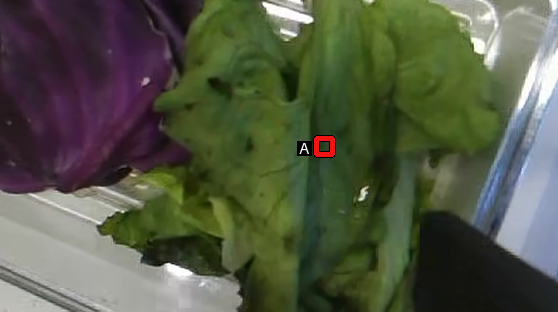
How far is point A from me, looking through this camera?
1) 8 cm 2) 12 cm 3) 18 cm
3
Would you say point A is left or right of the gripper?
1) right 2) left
1
